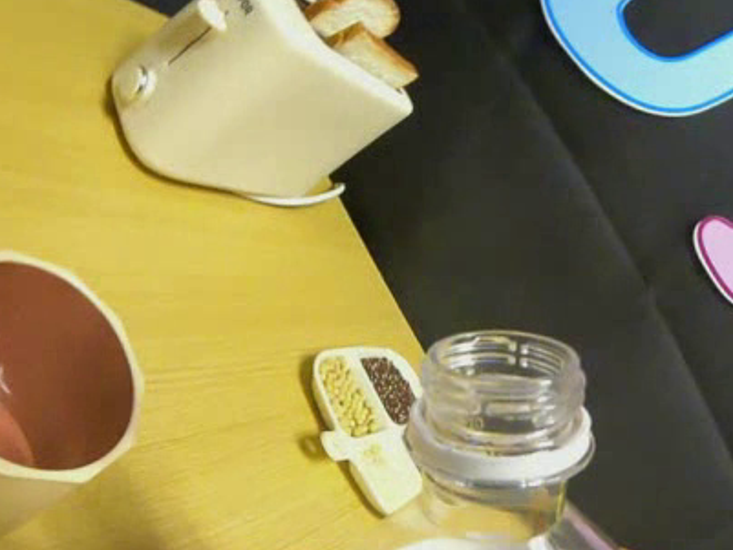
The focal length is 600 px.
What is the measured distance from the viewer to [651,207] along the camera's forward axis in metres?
0.571

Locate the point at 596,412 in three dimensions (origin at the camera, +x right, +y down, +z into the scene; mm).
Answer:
(242, 168, 589)

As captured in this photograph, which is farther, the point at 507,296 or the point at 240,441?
the point at 507,296

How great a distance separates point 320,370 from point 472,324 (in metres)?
0.255

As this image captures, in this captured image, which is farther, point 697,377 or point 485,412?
point 697,377

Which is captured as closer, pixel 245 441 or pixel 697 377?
pixel 245 441

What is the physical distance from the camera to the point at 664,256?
0.565 m

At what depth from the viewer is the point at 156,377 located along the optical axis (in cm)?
33.3

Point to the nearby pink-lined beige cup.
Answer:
(13,386)

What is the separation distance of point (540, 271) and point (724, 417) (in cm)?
27.3

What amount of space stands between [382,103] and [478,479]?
1.444 ft

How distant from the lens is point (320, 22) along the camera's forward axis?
434mm

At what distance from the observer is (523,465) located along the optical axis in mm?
90

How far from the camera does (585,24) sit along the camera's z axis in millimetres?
604

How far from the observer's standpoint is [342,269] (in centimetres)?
61.3

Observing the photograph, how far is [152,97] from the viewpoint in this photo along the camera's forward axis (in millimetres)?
399

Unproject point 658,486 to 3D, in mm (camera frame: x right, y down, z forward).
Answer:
(311, 267, 558)

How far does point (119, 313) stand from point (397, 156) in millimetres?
438
